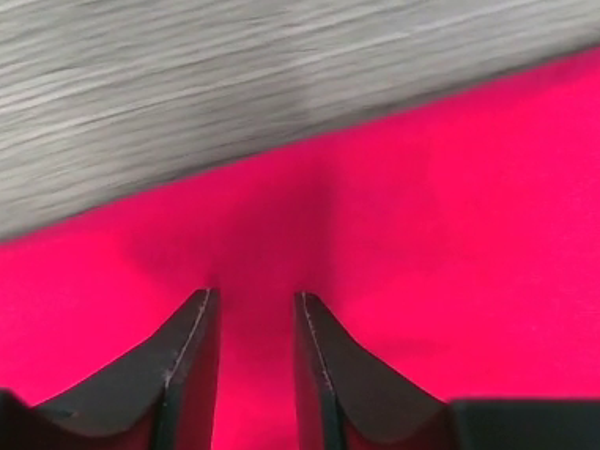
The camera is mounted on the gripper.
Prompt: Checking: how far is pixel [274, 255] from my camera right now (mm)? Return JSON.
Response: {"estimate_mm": 150}

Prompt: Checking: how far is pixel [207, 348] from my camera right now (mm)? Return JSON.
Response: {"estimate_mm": 115}

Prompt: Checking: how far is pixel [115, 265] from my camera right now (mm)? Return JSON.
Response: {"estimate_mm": 152}

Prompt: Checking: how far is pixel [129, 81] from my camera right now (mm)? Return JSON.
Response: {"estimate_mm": 143}

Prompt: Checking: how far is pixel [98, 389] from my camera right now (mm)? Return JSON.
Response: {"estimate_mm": 84}

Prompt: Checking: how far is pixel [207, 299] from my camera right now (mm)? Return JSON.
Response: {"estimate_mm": 136}

